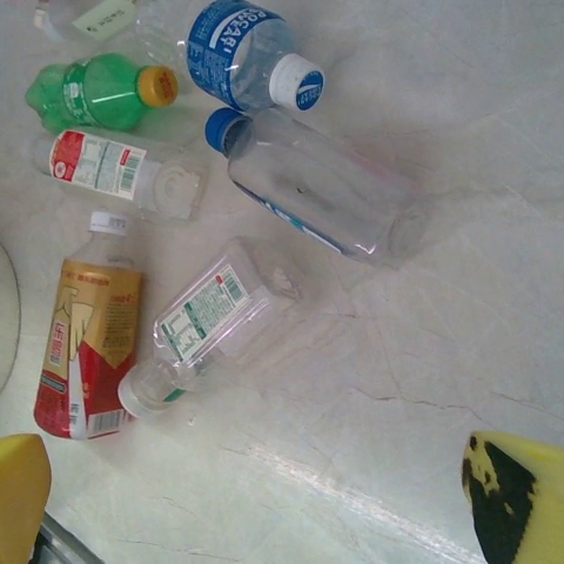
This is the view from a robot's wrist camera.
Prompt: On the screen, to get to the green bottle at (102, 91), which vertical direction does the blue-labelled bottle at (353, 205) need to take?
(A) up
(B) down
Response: (A)

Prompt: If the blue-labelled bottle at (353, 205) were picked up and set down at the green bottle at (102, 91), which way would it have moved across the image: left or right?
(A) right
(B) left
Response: (B)

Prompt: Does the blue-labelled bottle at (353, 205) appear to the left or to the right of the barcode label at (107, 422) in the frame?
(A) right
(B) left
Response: (A)

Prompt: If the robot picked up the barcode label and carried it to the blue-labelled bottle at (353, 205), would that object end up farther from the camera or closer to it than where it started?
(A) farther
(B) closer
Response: (B)

